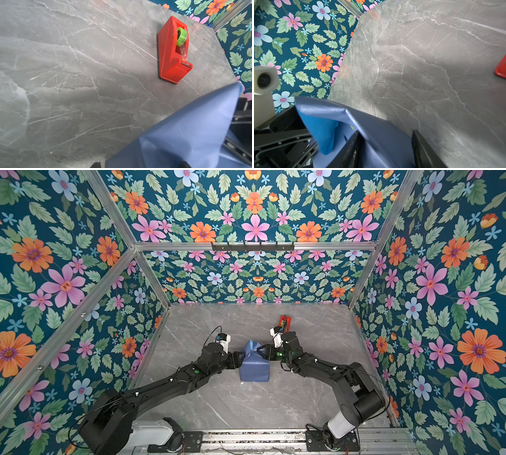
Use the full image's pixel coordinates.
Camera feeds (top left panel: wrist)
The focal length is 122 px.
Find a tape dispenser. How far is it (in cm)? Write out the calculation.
Location: (170, 64)
Edge pixels: (157, 50), (188, 49)
Span in pixels = √((188 − 157)² + (50 − 49)²) = 31 px
True span ≈ 7.9 cm
Depth = focal length × true span / span in pixels = 122 × 7.9 / 31 = 31.1 cm
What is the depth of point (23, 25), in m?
0.20
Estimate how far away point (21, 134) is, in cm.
15.9
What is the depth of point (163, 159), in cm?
9.0
